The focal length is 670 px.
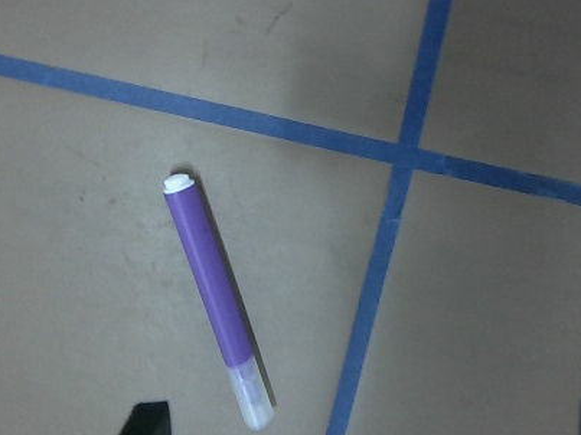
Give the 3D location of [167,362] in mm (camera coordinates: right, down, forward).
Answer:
(-63, 74, 353)

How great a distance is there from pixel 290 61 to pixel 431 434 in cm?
20.6

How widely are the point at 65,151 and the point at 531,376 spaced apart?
0.842 feet

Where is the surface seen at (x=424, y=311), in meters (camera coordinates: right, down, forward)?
(0.067, 0.047, 0.335)

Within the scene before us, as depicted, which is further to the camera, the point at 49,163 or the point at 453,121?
the point at 49,163

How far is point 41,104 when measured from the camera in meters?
0.318

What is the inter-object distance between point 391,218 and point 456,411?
0.363 feet

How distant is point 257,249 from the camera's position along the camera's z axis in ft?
1.087

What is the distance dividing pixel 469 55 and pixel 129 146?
164 millimetres

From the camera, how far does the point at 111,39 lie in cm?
30.6

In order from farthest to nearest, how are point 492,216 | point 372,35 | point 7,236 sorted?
point 7,236
point 492,216
point 372,35

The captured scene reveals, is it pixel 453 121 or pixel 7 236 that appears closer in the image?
pixel 453 121

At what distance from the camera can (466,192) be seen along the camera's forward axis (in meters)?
0.315

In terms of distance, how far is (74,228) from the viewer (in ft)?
1.099

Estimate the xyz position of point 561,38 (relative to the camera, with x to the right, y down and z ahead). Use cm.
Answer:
(12.1, -8.0, 29.1)

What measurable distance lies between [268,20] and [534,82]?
124 mm

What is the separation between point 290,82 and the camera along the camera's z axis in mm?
306

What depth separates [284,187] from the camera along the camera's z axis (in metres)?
0.321

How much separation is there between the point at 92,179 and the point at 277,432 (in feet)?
0.533

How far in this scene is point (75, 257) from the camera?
339mm

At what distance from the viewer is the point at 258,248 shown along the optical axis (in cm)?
33.1

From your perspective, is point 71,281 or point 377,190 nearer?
point 377,190

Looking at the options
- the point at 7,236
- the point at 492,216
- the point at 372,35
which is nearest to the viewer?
the point at 372,35
